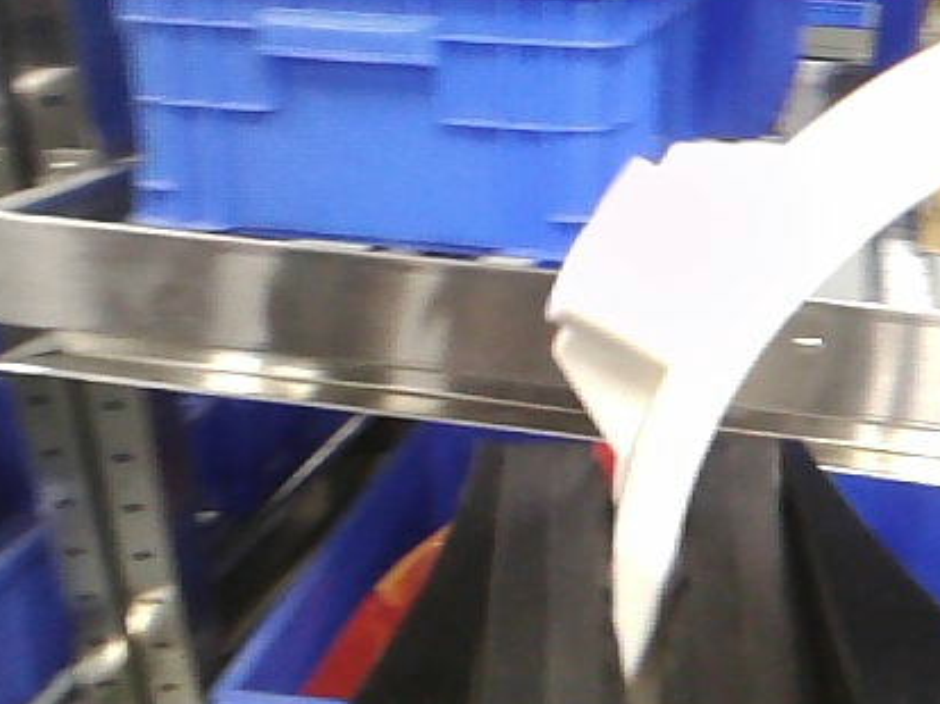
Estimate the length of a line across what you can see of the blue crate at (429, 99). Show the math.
True size ≈ 32.3 cm
Edge pixels: (133, 84), (660, 111)
Size in pixels = √((660 - 133)² + (111 - 84)²) = 528 px
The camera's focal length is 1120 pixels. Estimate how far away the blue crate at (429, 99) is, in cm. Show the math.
Distance from the camera = focal length × true size / size in pixels = 1120 × 32.3 / 528 = 68.5 cm
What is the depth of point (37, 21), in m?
0.715
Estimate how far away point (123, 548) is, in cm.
73.5
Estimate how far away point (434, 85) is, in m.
0.647
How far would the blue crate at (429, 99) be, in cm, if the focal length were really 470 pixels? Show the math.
Distance from the camera = focal length × true size / size in pixels = 470 × 32.3 / 528 = 28.8 cm
